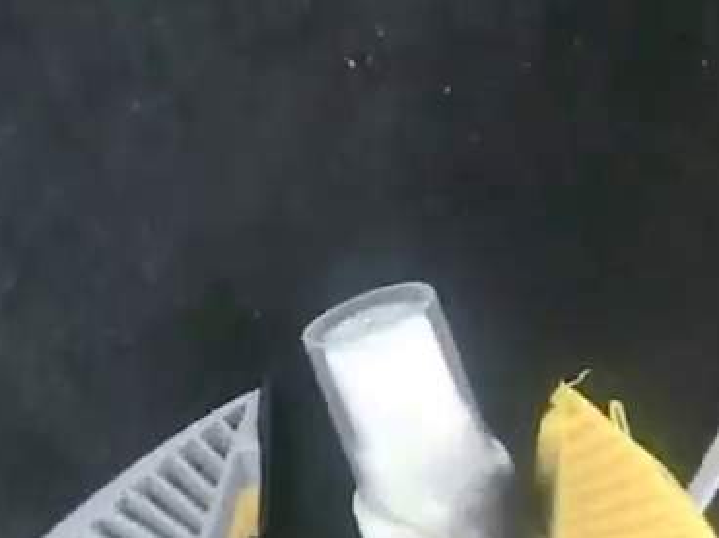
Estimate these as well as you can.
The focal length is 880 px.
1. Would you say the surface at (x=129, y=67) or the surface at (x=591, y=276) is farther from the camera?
The surface at (x=591, y=276) sits farther back.
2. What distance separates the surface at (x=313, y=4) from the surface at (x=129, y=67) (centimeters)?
~2.7 cm
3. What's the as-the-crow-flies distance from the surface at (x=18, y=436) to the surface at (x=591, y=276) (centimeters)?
approx 8.9 cm
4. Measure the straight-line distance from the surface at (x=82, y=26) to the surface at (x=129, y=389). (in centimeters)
Around 5.0 cm.
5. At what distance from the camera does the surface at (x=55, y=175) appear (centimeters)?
That's 12.0 cm.
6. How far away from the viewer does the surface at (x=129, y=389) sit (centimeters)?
Somewhere near 12.6 cm.
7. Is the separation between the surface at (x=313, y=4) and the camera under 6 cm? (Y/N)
N
